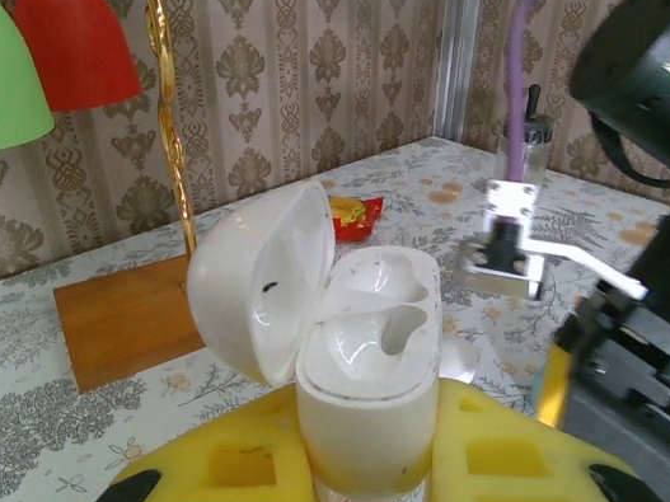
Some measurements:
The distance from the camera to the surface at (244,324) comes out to six centimetres.
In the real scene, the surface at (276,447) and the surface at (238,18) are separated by fifty-eight centimetres, point to point.
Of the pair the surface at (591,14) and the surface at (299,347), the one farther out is the surface at (591,14).
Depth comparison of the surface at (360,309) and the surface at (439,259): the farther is the surface at (439,259).
